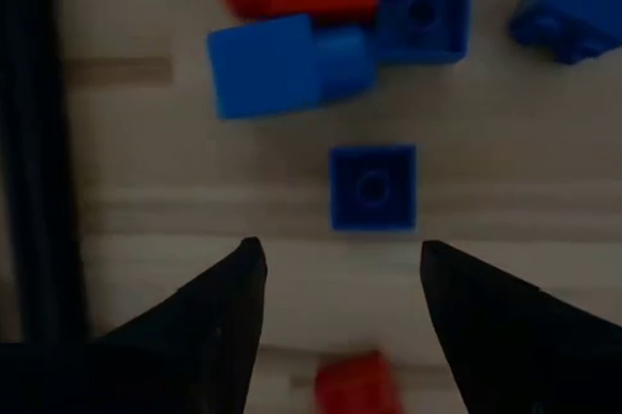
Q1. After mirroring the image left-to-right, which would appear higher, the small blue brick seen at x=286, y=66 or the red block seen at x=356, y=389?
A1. the small blue brick

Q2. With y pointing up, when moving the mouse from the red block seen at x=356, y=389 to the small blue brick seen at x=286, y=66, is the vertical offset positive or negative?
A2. positive

